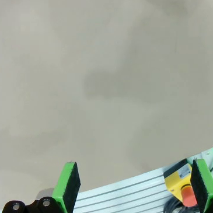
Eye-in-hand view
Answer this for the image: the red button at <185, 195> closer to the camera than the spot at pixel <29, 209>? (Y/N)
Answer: N
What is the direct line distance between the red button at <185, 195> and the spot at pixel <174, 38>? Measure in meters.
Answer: ~0.348 meters
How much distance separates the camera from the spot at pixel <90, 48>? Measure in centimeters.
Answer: ~24.4 centimeters
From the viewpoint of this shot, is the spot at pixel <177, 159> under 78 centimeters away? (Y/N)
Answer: Y
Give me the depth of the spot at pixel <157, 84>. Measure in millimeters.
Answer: ~260 millimeters
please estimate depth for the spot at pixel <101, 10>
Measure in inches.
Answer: ~8.8 inches
